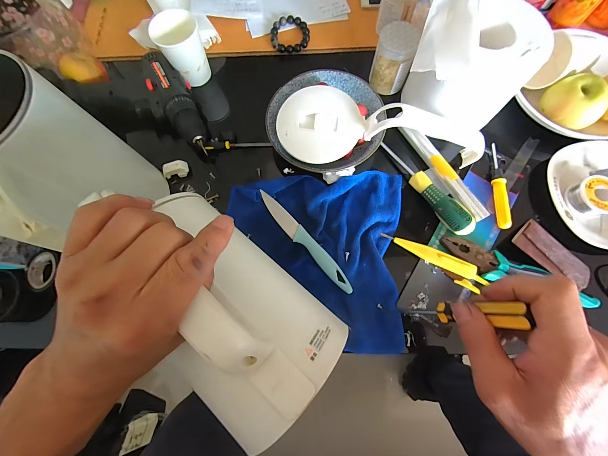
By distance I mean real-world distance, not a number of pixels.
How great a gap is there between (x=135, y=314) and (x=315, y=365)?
143 millimetres

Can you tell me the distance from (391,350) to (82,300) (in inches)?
12.87

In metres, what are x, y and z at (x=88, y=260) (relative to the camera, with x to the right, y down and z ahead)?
(-0.117, 0.018, 0.146)

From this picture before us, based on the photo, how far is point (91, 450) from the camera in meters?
0.187

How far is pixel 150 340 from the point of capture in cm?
14.7

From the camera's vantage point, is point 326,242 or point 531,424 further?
point 326,242

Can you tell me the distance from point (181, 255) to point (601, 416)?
265mm

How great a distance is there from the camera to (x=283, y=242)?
1.263 ft

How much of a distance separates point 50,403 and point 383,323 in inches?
12.53

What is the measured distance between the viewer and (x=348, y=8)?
19.39 inches

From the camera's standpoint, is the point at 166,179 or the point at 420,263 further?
the point at 166,179

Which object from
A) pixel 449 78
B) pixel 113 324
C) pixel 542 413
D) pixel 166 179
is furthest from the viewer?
pixel 166 179

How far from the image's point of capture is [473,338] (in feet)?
0.641

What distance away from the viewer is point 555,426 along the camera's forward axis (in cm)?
16.0

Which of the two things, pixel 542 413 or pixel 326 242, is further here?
pixel 326 242

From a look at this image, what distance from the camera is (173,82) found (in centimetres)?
41.9

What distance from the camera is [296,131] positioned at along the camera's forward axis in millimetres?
371

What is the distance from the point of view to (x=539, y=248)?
13.99 inches

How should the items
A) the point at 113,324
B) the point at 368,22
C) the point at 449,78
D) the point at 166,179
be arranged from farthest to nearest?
the point at 368,22 → the point at 166,179 → the point at 449,78 → the point at 113,324

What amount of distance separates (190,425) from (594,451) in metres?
0.341

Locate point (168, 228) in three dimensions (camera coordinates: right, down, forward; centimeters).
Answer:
(-8.4, 0.1, 16.6)

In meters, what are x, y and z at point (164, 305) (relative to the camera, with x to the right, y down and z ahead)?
(-0.077, 0.043, 0.149)
